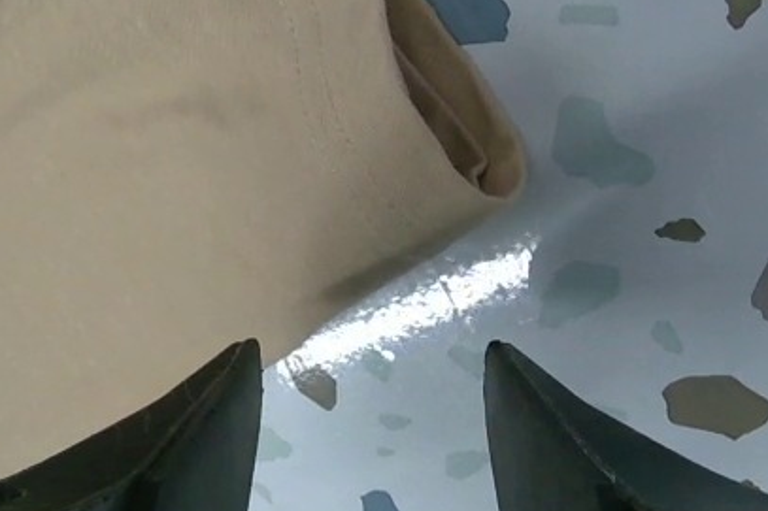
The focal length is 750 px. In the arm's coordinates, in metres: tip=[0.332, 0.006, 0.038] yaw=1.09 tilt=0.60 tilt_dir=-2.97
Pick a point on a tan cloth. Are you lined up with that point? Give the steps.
Tan cloth: pixel (91, 114)
Going straight down, the gripper lands at: (420, 301)
Gap right in the picture ≈ -0.089 m
Gap up in the picture ≈ 0.038 m
Picture right, in the arm's axes = (cos(yaw), sin(yaw)) = (cos(1.09), sin(1.09)) = (0.462, 0.887)
Picture up, in the arm's axes = (-sin(yaw), cos(yaw)) = (-0.887, 0.462)
Move = gap right × picture right + gap up × picture up = -0.089 × (0.462, 0.887) + 0.038 × (-0.887, 0.462) = (-0.075, -0.061) m
New position = tip + move = (0.332, 0.006) + (-0.075, -0.061) = (0.257, -0.055) m
Distance to move = √((-0.075)² + (-0.061)²) = 0.097 m
Lined up (within 0.02 m)? 0.097 ≥ 0.02, so no
